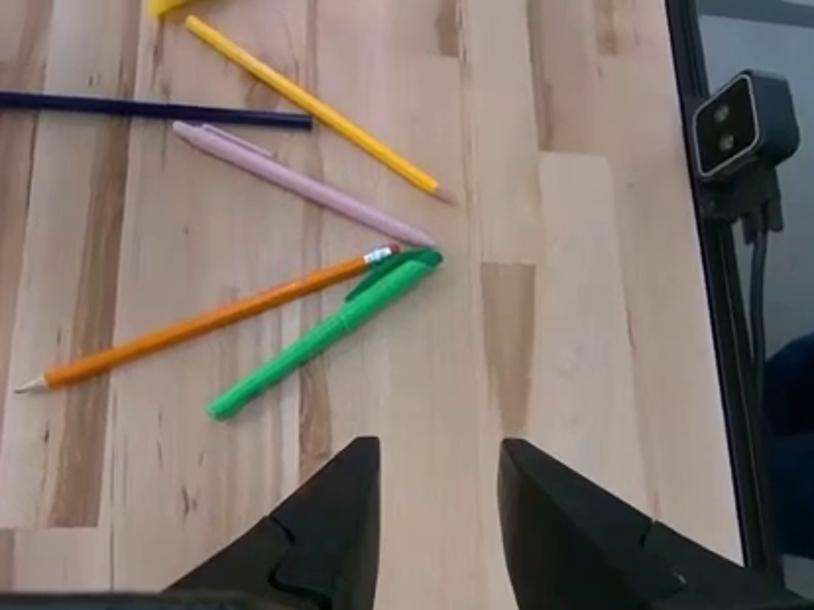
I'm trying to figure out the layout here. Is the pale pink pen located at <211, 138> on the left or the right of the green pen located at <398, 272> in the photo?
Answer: left
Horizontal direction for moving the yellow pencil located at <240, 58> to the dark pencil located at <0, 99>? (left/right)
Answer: left
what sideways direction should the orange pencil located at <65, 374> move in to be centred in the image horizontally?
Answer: right
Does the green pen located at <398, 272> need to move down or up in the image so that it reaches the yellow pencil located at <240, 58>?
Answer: up
